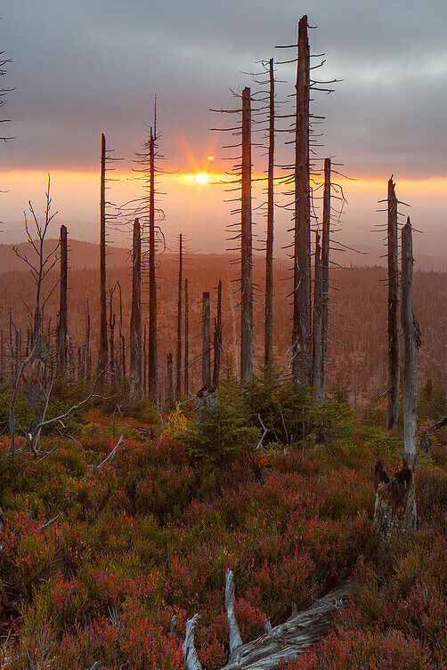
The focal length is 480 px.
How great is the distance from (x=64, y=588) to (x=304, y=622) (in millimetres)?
2263

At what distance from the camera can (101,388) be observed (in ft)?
84.6

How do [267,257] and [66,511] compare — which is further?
[267,257]

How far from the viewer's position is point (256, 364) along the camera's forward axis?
11610mm

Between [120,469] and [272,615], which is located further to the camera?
[120,469]

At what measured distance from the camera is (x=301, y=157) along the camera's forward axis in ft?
39.9

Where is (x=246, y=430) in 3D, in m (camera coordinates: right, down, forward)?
(0.38, 1.60, 8.06)

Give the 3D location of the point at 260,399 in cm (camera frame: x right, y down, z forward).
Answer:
(81, 143, 1059)

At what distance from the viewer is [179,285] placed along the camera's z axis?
34.6m

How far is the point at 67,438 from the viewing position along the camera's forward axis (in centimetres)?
1045

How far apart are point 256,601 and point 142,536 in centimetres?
192

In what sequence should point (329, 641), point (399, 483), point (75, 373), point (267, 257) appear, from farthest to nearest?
point (75, 373) > point (267, 257) > point (399, 483) > point (329, 641)

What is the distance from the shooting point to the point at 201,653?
12.4 ft

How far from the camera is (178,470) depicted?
26.5 feet

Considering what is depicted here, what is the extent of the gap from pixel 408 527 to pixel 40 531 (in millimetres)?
4311

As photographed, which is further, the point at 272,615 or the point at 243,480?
the point at 243,480

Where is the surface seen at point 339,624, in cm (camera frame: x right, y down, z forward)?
(98, 244, 412)

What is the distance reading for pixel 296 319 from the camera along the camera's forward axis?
12425mm

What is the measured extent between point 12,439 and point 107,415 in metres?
13.6

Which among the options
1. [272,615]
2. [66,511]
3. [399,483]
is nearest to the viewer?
[272,615]

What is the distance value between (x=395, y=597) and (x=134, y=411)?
61.4 ft

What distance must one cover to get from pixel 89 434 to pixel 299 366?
18.4 ft

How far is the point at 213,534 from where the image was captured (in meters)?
5.99
